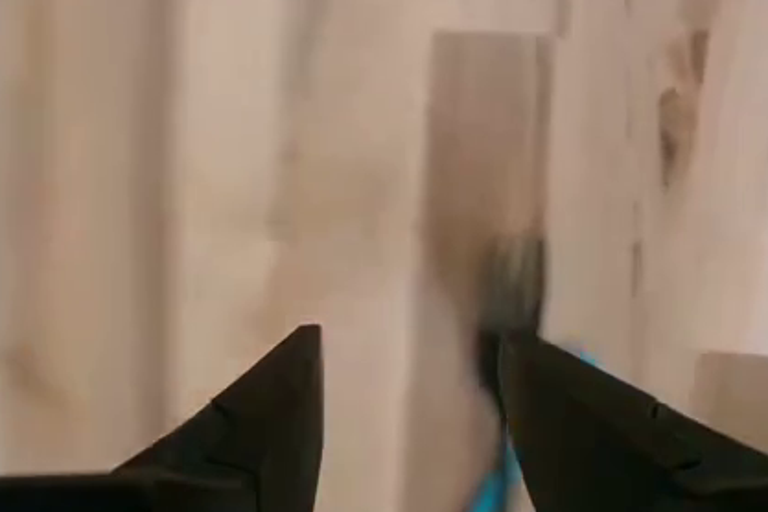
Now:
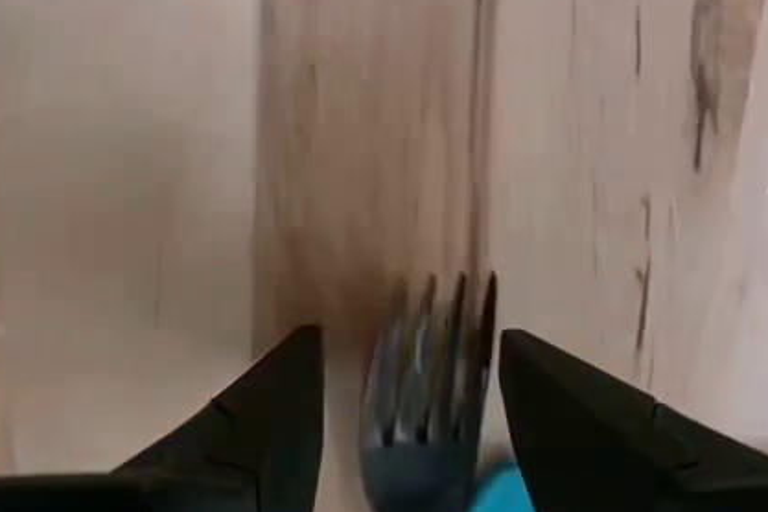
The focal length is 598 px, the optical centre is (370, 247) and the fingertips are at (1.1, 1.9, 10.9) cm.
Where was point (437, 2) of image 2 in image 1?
[517, 101]
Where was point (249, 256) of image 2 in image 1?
[416, 224]
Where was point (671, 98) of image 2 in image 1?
[648, 148]
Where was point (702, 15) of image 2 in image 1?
[664, 105]
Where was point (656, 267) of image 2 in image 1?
[645, 244]
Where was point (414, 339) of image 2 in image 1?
[501, 273]
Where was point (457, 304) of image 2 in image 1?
[526, 256]
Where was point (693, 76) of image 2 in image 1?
[660, 136]
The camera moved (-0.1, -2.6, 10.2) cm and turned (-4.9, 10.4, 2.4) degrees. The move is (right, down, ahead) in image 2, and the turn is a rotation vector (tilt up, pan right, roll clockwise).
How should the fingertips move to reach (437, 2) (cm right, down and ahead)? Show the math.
Same point in image 1: (517, 101)
Lens distortion: too large to triangulate
Depth by eye: about 10.4 cm
Right of the camera = (x - centre x) * depth / focal length = (437 - 370) * 10.4 / 598 = 1.2 cm
Down from the camera = (y - centre y) * depth / focal length = (2 - 247) * 10.4 / 598 = -4.3 cm
Offset = (right, down, depth) - fingertips = (1.2, -4.3, 10.4) - (1.1, 1.9, 10.9) = (0.1, -6.2, -0.5) cm
Between the fingers? no
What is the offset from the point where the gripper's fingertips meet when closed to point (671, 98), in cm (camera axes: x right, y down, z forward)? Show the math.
Same point in image 1: (648, 148)
Lens distortion: small
Corrected for the turn = (648, 148) rotated by (4.9, -10.4, -2.4) degrees = (524, 94)
Shift in x = 524 - 671 = -147 px
Pixels from centre = 524 - 370 = 154 px
Depth = (focal length * move right - pixels from centre * move ahead) / shift = (598 * (-0.1) - 154 * 10.2) / (-147) = (-59.8 - 1570.8) / (-147) = -1630.6 / (-147) = 11.1 cm
Right of the camera = (x - centre x) * depth / focal length = (671 - 370) * 11.1 / 598 = 5.6 cm
Down from the camera = (y - centre y) * depth / focal length = (98 - 247) * 11.1 / 598 = -2.8 cm
Offset = (right, down, depth) - fingertips = (5.6, -2.8, 11.1) - (1.1, 1.9, 10.9) = (4.5, -4.7, 0.2) cm
Between the fingers? no
